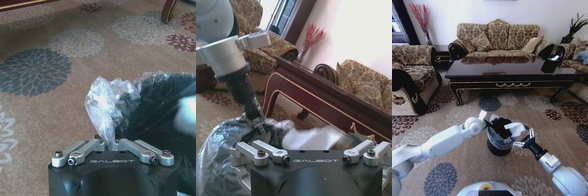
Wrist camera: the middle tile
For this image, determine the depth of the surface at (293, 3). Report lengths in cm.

307.7

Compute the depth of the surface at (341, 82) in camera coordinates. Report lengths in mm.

2145

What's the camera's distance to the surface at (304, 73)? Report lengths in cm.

96.7

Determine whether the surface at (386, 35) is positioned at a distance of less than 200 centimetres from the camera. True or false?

False.

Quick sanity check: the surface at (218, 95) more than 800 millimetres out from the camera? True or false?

True.

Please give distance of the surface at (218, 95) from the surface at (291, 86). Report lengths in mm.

686

